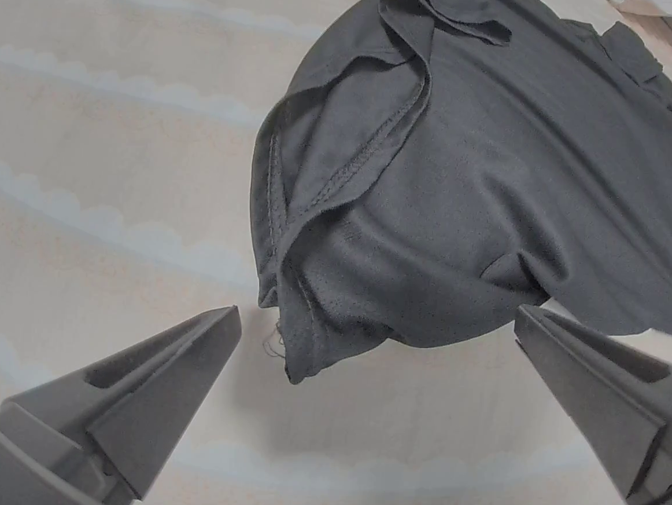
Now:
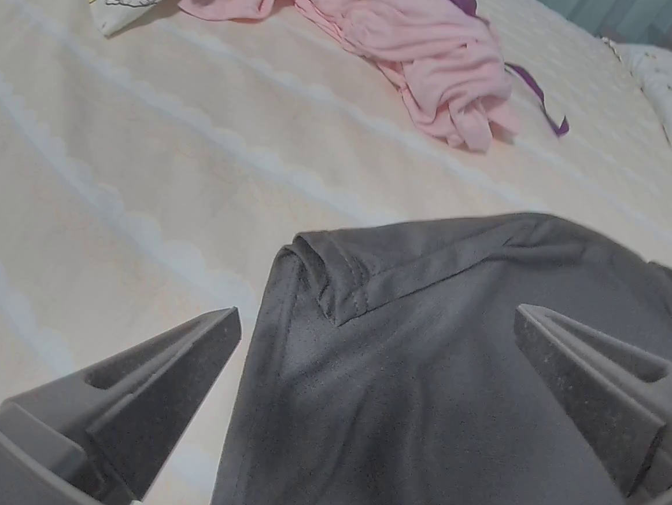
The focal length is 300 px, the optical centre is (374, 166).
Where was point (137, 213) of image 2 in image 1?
out of view
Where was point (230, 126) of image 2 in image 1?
out of view
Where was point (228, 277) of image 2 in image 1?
[198, 2]
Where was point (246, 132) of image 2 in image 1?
out of view
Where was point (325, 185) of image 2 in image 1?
out of view
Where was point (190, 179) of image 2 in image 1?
out of view
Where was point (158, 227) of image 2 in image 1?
out of view
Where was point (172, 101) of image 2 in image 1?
out of view
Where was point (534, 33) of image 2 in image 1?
out of view
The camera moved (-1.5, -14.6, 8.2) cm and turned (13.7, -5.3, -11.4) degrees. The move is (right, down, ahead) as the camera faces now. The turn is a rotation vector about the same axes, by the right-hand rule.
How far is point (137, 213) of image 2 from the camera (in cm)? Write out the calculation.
Match in image 1: out of view, so can't triangulate
Depth ≈ 13.5 cm
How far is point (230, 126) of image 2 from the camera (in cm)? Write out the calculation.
Match in image 1: out of view, so can't triangulate
Depth ≈ 18.8 cm
